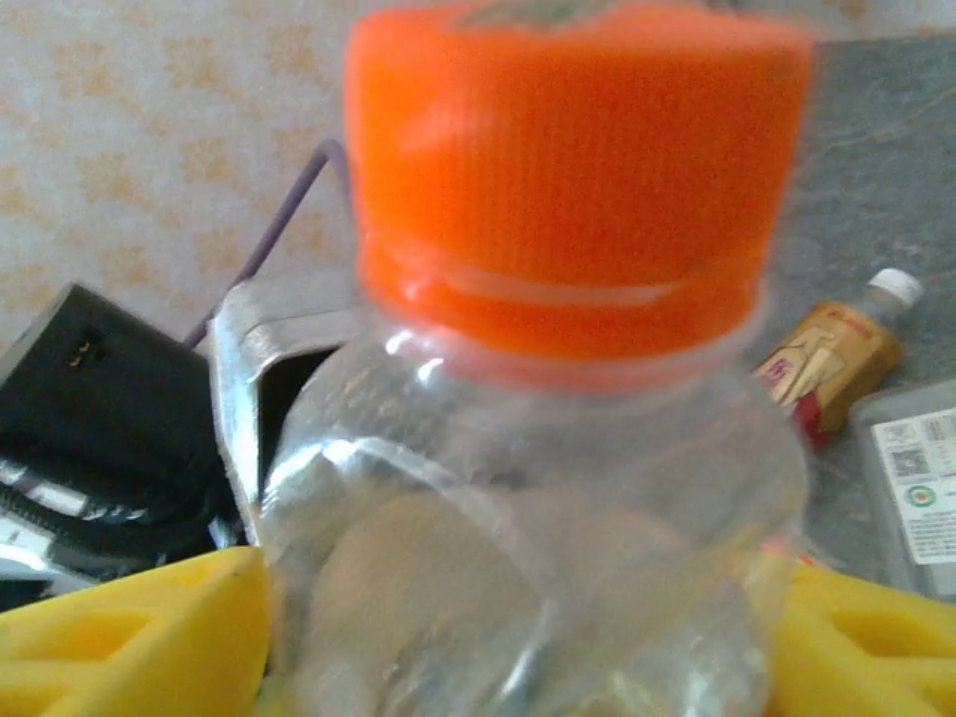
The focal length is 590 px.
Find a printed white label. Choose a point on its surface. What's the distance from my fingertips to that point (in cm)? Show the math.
Where the fingertips would meet: pixel (486, 573), depth ≈ 9.3 cm
Printed white label: pixel (917, 447), depth ≈ 33.4 cm
Forward = object depth − fingertip depth = 33.4 − 9.3 = 24.1 cm
Right of the fingertips ≈ 25.0 cm
Down from the fingertips ≈ 1.9 cm
Total distance = √(forward² + right² + down²) = √(24.1² + 25.0² + 1.9²) = 34.8 cm
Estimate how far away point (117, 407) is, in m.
0.168
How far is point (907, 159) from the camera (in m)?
0.495
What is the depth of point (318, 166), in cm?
63.9
